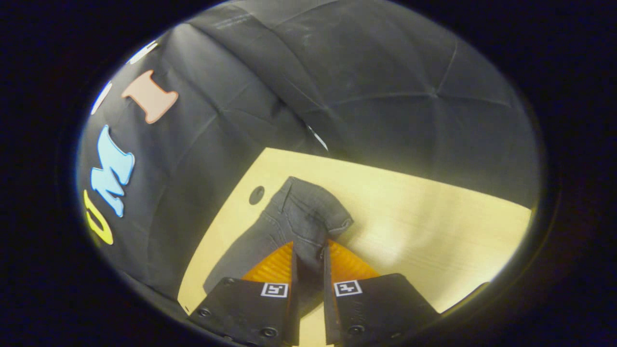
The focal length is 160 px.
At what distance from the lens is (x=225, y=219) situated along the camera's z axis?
1.318 feet

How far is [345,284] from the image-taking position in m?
0.067

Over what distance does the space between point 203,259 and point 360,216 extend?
476 millimetres

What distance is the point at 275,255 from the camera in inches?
4.43

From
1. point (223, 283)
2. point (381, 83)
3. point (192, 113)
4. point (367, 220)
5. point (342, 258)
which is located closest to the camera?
point (223, 283)

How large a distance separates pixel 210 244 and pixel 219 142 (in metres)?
0.429

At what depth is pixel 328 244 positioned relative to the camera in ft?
0.433

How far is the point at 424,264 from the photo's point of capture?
115mm

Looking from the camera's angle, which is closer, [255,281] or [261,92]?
[255,281]

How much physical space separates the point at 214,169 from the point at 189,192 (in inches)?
6.10

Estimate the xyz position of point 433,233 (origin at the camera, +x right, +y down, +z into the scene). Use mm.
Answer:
(146, 57, 129)

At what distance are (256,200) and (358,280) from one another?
0.320m

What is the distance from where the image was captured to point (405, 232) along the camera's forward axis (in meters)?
0.152

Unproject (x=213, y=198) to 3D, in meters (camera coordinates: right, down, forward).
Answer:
(-0.388, 0.047, 0.594)

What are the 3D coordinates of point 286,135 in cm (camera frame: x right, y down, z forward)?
(-8.2, -26.8, 67.1)

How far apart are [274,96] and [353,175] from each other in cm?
57.1

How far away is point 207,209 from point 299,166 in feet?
1.679

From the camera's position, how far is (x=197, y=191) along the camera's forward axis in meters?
0.544

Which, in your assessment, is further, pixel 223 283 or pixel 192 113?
pixel 192 113

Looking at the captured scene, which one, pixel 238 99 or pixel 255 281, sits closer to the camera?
pixel 255 281

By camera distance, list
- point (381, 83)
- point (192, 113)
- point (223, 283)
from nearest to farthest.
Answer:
point (223, 283) → point (381, 83) → point (192, 113)

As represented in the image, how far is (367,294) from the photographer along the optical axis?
2.18 inches

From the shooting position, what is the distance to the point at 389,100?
32.3cm
